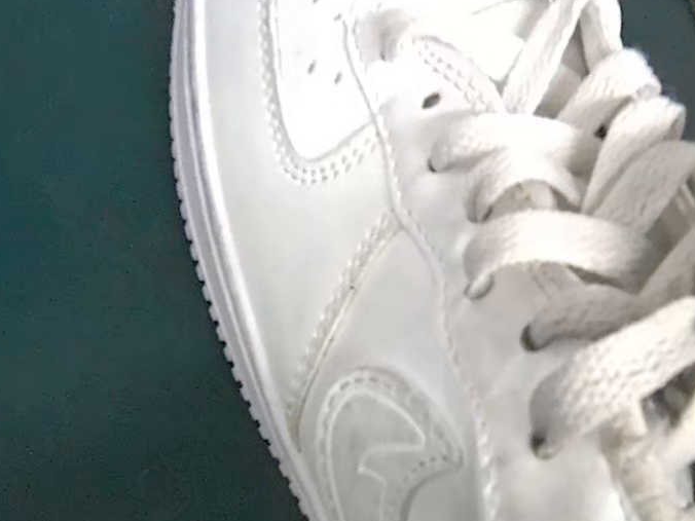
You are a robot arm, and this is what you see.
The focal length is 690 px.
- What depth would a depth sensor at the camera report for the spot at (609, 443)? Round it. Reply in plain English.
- The estimated depth of the spot at (609, 443) from the camera is 0.09 m.
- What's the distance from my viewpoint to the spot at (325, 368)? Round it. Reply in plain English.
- From the lens, the spot at (325, 368) is about 0.14 m away.
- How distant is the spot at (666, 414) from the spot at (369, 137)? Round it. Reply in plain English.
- As the crow flies, the spot at (369, 137) to the spot at (666, 414) is 0.08 m.
